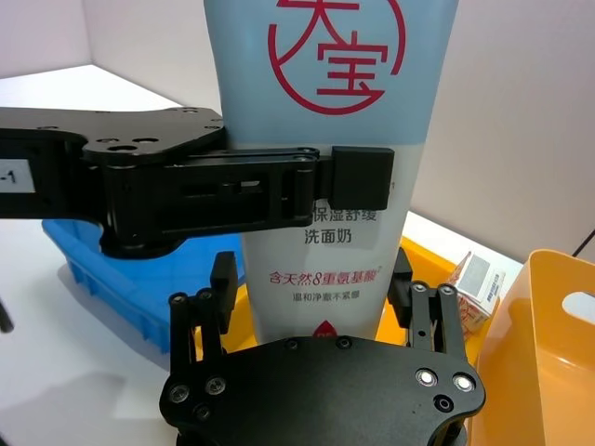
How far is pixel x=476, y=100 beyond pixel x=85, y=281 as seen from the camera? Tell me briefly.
Roughly 3 in farther from the camera.
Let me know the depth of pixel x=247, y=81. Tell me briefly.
About 4 in from the camera.
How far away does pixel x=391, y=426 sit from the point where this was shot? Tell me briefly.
Approximately 4 in.
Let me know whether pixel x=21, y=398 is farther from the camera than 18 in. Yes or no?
No.
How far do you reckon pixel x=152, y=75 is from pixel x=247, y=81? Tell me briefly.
Somewhere around 26 in.
